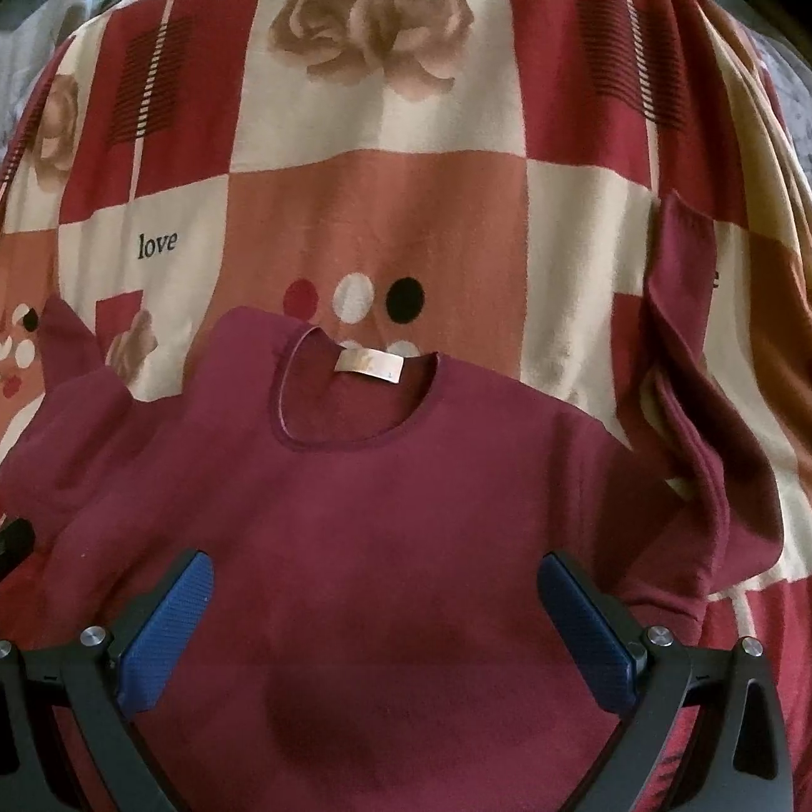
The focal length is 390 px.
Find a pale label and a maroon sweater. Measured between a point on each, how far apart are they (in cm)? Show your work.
Pale label: pixel (370, 366), depth ≈ 25.9 cm
Maroon sweater: pixel (366, 531), depth ≈ 18.2 cm
Gap across the image ≈ 9.3 cm
Depth gap = 25.9 - 18.2 = 7.7 cm
Distance = sqrt(gap across the image^2 + depth gap^2) = sqrt(9.3^2 + 7.7^2) = 12.1 cm
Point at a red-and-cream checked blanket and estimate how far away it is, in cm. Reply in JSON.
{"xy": [366, 207], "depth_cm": 24.5}
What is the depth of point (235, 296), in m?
0.280
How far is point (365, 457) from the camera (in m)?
0.215
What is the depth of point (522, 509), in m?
0.179
